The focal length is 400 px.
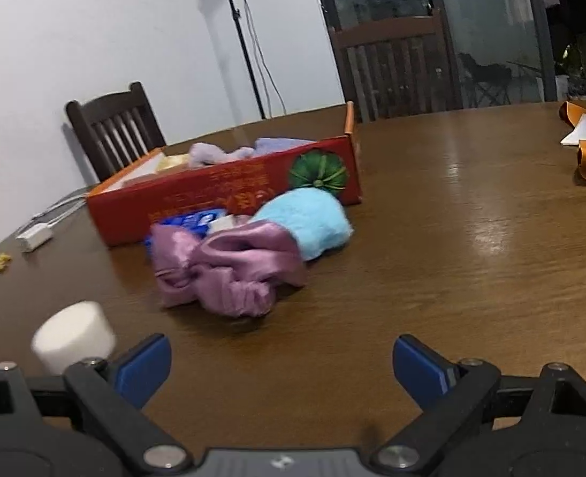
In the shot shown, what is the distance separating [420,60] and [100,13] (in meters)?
1.115

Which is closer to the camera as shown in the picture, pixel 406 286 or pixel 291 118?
pixel 406 286

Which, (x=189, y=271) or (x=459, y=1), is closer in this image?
(x=189, y=271)

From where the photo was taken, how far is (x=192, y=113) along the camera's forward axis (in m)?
1.687

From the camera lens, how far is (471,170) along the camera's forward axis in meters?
0.408

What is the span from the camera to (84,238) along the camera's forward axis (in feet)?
1.789

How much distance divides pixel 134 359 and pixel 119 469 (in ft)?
0.213

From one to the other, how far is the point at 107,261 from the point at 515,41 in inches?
87.59

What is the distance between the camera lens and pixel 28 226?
0.761 metres

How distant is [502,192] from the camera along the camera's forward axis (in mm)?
345

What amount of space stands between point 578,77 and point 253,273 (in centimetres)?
358.9

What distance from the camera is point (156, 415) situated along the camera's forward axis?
0.203 metres

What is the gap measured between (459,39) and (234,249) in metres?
2.104

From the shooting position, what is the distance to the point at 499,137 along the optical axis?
0.487 meters

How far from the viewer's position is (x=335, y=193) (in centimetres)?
39.6

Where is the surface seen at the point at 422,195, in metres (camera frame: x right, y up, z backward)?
(0.129, 0.043, -0.380)

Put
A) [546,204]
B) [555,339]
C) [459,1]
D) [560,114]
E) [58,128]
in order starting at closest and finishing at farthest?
[555,339]
[546,204]
[560,114]
[58,128]
[459,1]

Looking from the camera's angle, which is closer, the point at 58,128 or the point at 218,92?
the point at 58,128

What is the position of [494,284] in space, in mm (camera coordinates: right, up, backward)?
(131, -29, -234)

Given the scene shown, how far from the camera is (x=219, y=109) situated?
194.9cm

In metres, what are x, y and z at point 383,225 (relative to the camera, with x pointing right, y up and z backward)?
(0.079, 0.012, -0.344)

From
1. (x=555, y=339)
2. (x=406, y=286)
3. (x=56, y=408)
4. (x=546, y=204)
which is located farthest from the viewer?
(x=546, y=204)

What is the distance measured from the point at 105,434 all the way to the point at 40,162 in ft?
3.420
